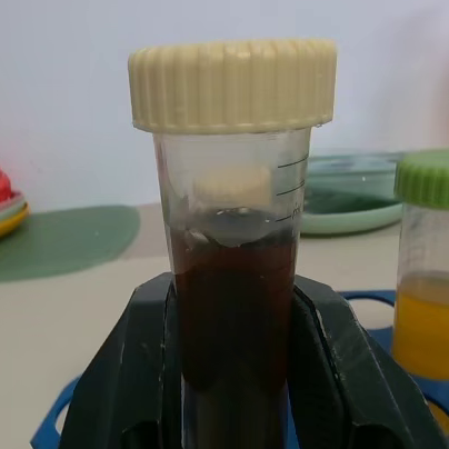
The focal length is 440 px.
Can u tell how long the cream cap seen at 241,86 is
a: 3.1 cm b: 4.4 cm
a
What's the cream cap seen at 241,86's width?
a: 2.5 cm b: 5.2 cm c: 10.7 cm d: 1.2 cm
d
